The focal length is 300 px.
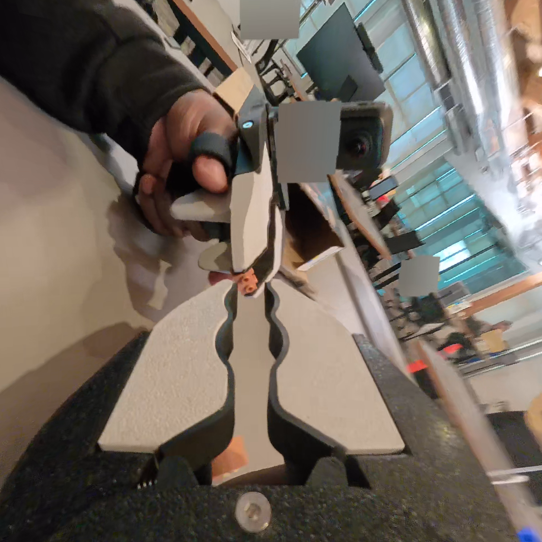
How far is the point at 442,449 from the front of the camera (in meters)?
0.062

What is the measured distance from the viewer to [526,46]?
4431mm

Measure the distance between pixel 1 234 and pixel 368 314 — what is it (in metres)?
0.616

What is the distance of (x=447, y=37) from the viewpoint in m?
4.913

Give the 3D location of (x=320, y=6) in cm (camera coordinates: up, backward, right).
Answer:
(400.4, -524.0, 72.5)

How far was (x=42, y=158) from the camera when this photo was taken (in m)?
0.210

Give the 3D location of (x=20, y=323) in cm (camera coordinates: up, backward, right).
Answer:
(-2.7, -13.9, -12.5)

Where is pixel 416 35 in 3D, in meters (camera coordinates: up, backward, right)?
(3.738, -5.552, 2.327)

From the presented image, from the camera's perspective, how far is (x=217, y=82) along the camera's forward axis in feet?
7.844

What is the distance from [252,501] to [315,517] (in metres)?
0.011

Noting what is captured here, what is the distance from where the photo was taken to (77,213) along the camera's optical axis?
0.206 m

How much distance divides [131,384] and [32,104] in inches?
10.47

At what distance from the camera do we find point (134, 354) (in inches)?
3.18

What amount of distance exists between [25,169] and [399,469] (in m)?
0.253

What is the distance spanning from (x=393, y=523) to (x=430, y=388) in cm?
190.2

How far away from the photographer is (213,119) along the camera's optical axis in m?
0.218

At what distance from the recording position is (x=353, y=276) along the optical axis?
727 millimetres
